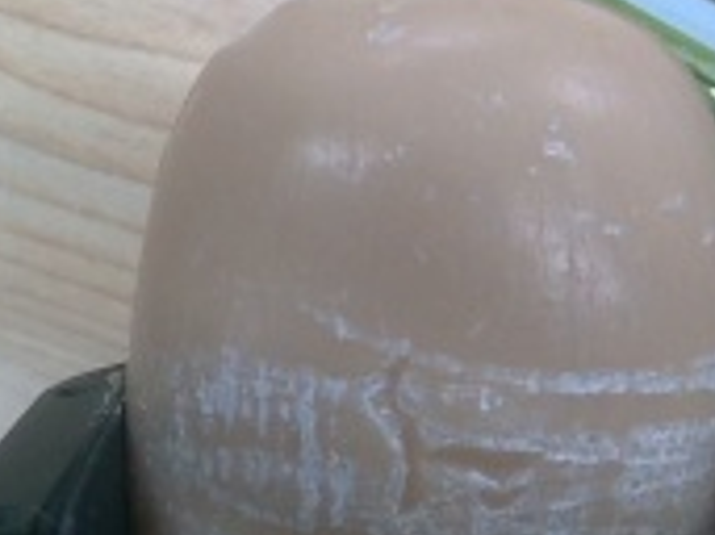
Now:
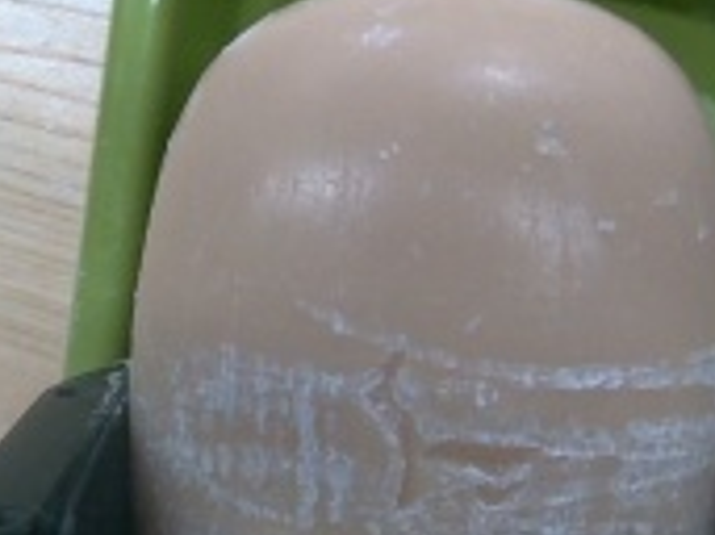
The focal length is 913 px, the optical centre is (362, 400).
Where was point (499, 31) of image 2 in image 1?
moved
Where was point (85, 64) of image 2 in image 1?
out of view
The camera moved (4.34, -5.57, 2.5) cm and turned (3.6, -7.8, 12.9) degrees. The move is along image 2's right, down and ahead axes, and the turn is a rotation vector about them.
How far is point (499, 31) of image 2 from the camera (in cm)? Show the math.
In image 1: it moved, so can't triangulate
Depth by eye ≈ 7.1 cm
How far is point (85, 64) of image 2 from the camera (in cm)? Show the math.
In image 1: out of view, so can't triangulate
Depth by eye ≈ 13.2 cm
